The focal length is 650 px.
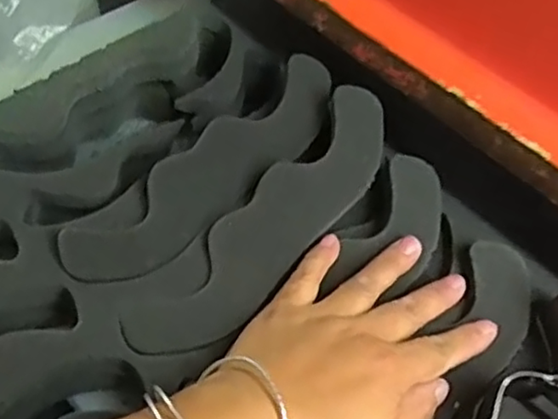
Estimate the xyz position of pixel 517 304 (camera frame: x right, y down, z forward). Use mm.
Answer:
(138, 56, 388)

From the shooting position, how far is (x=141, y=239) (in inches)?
15.18

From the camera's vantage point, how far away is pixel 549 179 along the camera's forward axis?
371 millimetres

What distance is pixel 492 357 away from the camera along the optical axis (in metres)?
0.371

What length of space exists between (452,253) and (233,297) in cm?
14.4

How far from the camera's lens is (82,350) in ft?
1.114

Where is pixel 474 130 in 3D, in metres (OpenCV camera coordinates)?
(0.112, -0.045, 0.390)

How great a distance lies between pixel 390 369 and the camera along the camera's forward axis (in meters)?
0.325

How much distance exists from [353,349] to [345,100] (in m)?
0.170

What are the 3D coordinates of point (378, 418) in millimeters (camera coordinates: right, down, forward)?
(47, 100, 313)

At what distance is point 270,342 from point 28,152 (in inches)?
8.60

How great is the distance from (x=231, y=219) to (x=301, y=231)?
42 millimetres

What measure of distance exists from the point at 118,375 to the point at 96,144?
0.685 ft

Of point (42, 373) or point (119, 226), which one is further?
point (119, 226)

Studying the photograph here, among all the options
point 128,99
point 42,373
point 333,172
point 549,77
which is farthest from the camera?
point 128,99

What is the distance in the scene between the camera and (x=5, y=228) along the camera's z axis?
1.273 ft

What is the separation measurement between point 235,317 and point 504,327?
0.508 feet

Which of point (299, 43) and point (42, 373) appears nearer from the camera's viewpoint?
point (42, 373)

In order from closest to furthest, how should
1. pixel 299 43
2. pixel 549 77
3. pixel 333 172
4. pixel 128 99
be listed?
pixel 549 77 → pixel 333 172 → pixel 128 99 → pixel 299 43

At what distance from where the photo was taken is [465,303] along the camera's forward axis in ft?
1.277

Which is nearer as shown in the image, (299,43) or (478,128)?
(478,128)

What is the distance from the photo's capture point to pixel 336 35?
1.416 ft

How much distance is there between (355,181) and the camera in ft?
1.323
